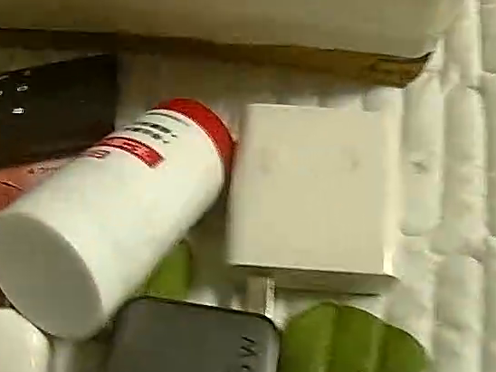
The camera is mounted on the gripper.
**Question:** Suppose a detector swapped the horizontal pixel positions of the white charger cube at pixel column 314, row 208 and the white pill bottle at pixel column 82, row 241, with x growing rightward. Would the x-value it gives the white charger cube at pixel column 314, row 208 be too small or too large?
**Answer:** too small

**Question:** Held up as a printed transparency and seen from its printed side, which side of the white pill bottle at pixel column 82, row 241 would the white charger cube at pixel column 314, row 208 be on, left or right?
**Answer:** right

